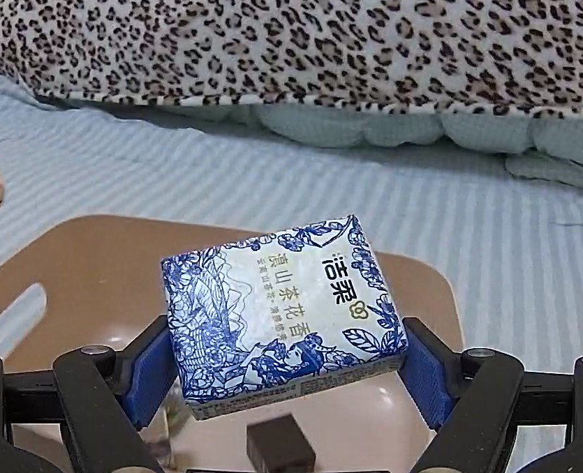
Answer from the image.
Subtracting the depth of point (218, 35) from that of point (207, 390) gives -24.5 in.
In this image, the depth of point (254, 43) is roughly 28.7 in.
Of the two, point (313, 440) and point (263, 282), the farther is point (313, 440).
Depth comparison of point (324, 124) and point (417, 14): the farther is point (324, 124).
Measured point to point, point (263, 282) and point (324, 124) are 26.4 in apart.
